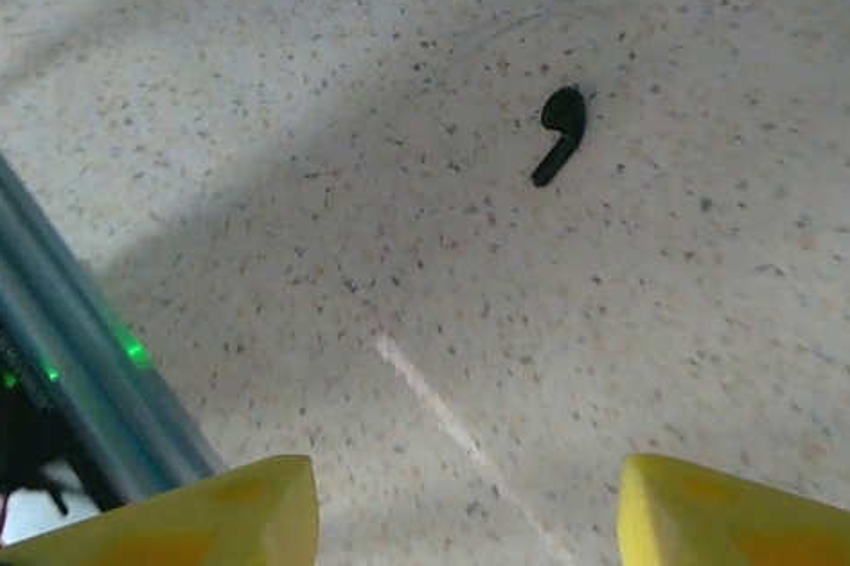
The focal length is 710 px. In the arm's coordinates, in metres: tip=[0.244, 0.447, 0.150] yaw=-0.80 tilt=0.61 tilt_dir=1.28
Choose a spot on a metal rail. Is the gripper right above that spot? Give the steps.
Metal rail: pixel (6, 257)
Going straight down, the gripper lands at: (603, 362)
Gap right in the picture ≈ -0.263 m
Gap up in the picture ≈ 0.036 m
Picture right, in the arm's axes = (cos(yaw), sin(yaw)) = (cos(-0.80), sin(-0.80)) = (0.697, -0.717)
Picture up, in the arm's axes = (-sin(yaw), cos(yaw)) = (0.717, 0.697)
Move = gap right × picture right + gap up × picture up = -0.263 × (0.697, -0.717) + 0.036 × (0.717, 0.697) = (-0.157, 0.214) m
Target = tip + move = (0.244, 0.447) + (-0.157, 0.214) = (0.087, 0.661) m
Distance to move = √((-0.157)² + 0.214²) = 0.265 m
Lined up (within 0.02 m)? 0.265 ≥ 0.02, so no
